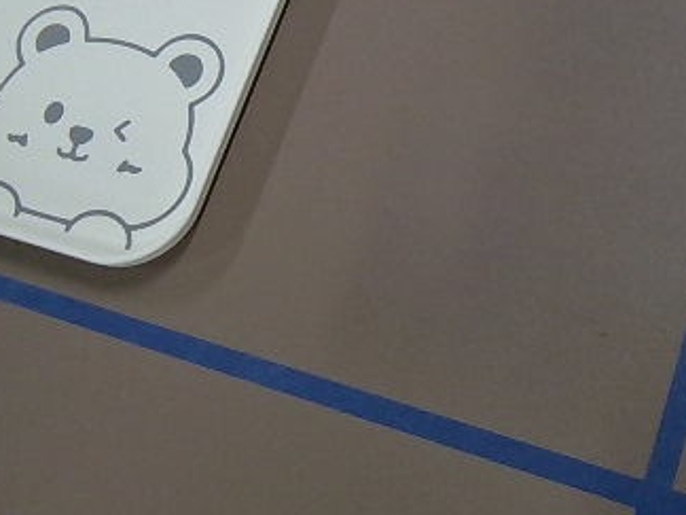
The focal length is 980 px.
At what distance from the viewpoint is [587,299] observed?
362 mm

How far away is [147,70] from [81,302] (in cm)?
10.6

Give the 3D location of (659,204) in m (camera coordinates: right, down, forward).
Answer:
(0.121, -0.020, 0.365)

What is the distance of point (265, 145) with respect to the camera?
16.49 inches

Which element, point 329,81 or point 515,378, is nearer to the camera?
point 515,378

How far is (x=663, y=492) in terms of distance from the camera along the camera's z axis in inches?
13.17

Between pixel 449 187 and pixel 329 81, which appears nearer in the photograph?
pixel 449 187

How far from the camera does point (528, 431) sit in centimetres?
35.4

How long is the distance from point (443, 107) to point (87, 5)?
0.583 ft

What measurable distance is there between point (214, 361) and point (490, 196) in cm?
12.7

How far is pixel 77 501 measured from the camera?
1.288ft

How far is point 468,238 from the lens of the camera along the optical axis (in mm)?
382

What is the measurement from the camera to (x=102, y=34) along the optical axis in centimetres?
45.6

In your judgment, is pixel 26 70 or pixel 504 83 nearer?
pixel 504 83

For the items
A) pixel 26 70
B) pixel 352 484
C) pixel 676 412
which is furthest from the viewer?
pixel 26 70

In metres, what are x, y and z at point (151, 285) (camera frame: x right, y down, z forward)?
(-0.078, 0.011, 0.413)

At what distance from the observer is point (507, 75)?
1.308ft

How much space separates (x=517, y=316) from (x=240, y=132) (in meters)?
0.145

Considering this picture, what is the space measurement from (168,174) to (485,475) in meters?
0.184

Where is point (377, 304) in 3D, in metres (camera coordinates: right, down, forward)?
(0.014, 0.018, 0.384)

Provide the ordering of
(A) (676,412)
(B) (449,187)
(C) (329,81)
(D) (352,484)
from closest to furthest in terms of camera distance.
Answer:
(A) (676,412), (D) (352,484), (B) (449,187), (C) (329,81)

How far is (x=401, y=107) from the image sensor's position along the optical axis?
1.336 feet

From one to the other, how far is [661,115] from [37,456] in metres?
0.281
